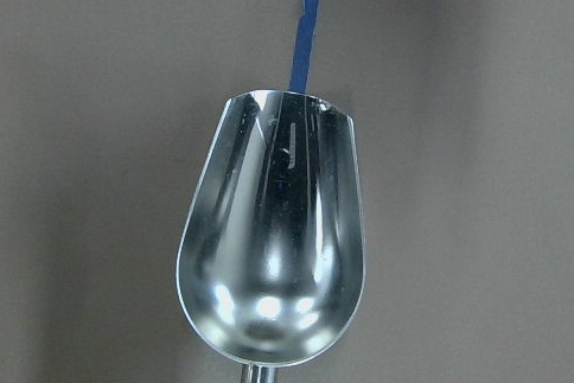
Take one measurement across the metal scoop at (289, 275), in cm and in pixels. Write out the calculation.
Actual size ≈ 10.4 cm
Opposite edges: (176, 275), (364, 275)
Apparent size = 364 - 176 = 188 px
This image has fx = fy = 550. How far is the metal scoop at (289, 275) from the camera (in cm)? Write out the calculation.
Distance from the camera = focal length * actual size / apparent size = 550 * 10.4 / 188 = 30.4 cm
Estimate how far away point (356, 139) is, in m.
0.323
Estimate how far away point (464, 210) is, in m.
0.326
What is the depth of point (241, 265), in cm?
29.0
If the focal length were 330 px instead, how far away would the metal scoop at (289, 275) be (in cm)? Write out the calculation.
Distance from the camera = focal length * actual size / apparent size = 330 * 10.4 / 188 = 18.3 cm
